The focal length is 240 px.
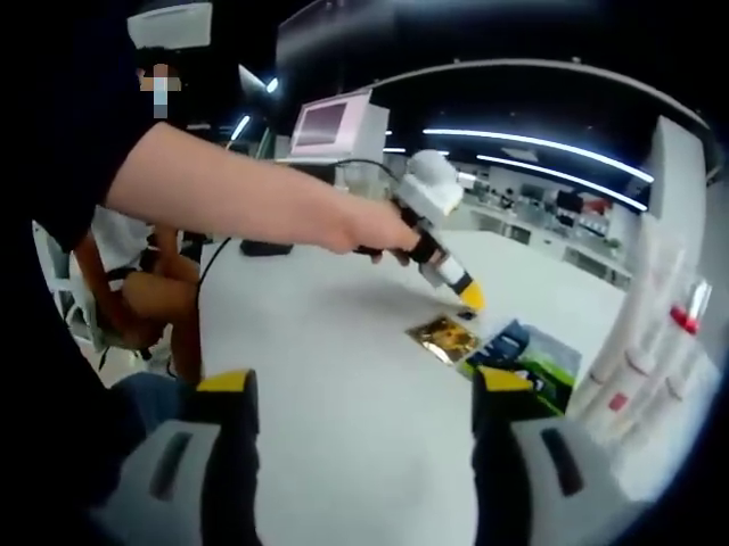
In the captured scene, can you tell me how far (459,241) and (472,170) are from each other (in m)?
4.752

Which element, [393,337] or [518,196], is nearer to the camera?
[393,337]

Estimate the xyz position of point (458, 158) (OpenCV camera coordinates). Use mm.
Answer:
(2051, -2419, 4492)

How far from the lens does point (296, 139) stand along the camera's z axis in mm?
764

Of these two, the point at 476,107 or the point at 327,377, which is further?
the point at 476,107

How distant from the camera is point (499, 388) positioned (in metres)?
0.083

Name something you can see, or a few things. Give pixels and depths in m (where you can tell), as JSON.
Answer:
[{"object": "bottles", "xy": [649, 330]}, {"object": "gold sachet", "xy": [444, 337], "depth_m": 0.242}]

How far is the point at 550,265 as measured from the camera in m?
0.622

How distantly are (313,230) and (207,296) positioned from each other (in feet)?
0.534

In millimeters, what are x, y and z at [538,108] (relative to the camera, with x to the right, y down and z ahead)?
(2587, -2401, 2199)

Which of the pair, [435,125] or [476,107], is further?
[435,125]

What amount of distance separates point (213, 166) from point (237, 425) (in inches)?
7.18

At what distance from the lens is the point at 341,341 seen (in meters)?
0.219

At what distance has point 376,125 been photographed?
3988 millimetres

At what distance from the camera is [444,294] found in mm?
341

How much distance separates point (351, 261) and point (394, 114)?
5035 millimetres

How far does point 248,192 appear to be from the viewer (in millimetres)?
174

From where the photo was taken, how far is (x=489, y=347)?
224 mm
